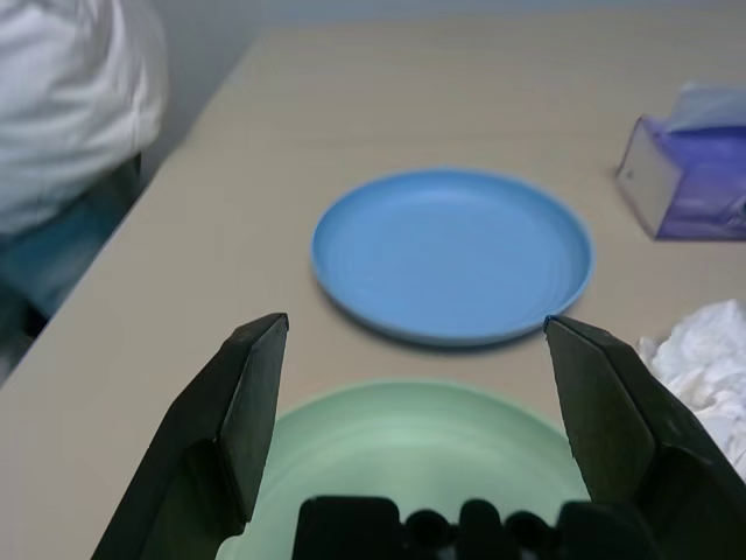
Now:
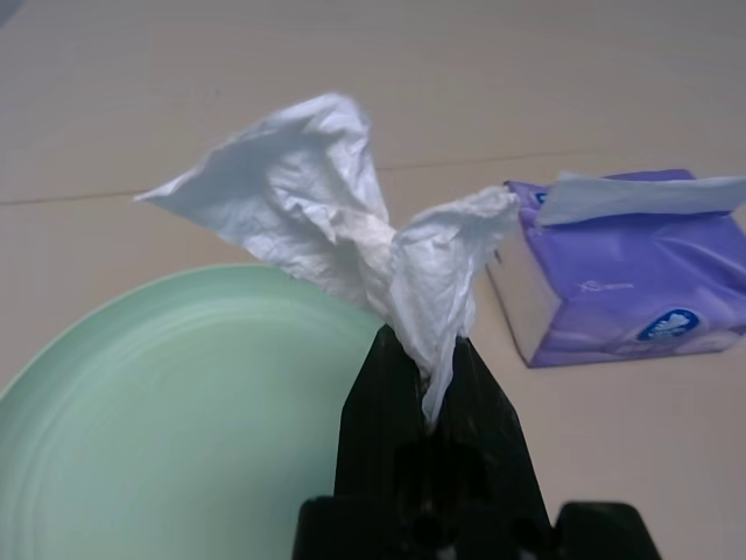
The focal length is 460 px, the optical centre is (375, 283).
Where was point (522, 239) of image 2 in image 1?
[651, 145]
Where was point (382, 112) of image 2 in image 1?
[524, 102]
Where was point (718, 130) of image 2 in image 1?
out of view
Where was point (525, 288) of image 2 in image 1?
[653, 181]
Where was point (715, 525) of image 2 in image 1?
out of view
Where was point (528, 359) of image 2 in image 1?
[654, 233]
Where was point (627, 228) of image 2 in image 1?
[736, 134]
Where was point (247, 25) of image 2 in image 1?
[406, 52]
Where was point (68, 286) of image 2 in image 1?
[317, 191]
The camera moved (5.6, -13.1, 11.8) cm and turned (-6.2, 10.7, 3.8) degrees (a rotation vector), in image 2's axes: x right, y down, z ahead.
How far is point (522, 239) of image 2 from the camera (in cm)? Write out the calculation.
Same point in image 1: (651, 145)
Lens distortion: small
Without the rotation = (651, 145) rotated by (6.2, -10.7, -3.8) degrees = (542, 89)
Disparity in y = 89 − 239 = -150 px
Pixels from centre = 89 − 283 = -194 px
Depth = (focal length × move down − pixels from centre × move ahead) ÷ disparity = (460 × (-13.1) − (-194) × 11.8) ÷ (-150) = (-6026 − (-2289.2)) ÷ (-150) = -3736.8 ÷ (-150) = 24.9 cm
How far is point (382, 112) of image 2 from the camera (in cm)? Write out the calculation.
Same point in image 1: (524, 102)
Lens distortion: small
Without the rotation = (524, 102) rotated by (6.2, -10.7, -3.8) degrees = (425, 43)
Disparity in y = 43 − 112 = -69 px
Pixels from centre = 43 − 283 = -240 px
Depth = (focal length × move down − pixels from centre × move ahead) ÷ disparity = (460 × (-13.1) − (-240) × 11.8) ÷ (-69) = (-6026 − (-2832)) ÷ (-69) = -3194 ÷ (-69) = 46.3 cm
